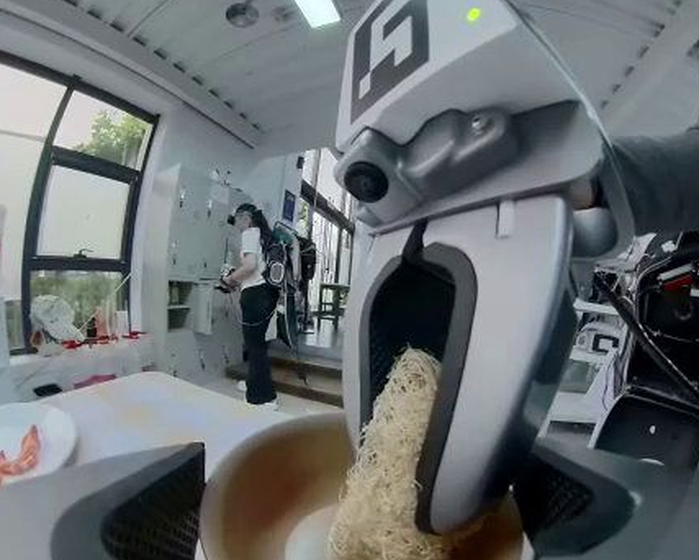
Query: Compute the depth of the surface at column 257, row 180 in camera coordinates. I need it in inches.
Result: Depth: 126.0 inches.
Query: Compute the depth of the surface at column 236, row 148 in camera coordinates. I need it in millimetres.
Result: 2802 millimetres, roughly.
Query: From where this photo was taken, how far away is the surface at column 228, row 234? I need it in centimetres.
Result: 225.4 centimetres or so.
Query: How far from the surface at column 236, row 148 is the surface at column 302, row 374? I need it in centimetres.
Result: Roughly 272.0 centimetres.
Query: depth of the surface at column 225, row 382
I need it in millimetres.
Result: I'd say 2023 millimetres.
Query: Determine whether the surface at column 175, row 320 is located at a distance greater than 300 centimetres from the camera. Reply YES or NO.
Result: NO.
